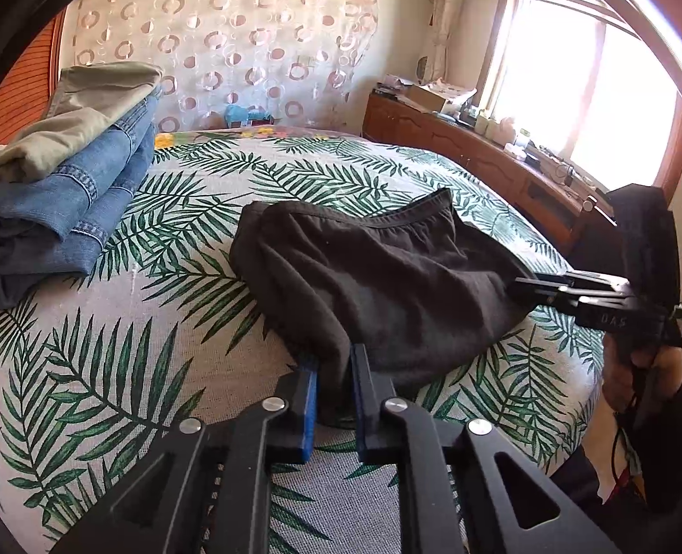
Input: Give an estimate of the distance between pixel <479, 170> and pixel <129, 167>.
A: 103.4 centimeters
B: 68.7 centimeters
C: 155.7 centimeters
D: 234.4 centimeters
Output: C
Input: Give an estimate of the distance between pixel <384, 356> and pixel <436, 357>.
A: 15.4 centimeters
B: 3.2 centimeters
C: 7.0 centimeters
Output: B
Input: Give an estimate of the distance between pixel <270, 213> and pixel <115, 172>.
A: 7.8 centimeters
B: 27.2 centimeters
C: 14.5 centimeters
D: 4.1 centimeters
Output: C
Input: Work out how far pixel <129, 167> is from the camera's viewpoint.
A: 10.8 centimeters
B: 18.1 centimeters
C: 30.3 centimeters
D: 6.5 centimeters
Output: B
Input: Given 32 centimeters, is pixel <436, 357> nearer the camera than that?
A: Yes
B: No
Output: A
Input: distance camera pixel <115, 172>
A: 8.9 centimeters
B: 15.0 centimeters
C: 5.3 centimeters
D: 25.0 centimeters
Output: B
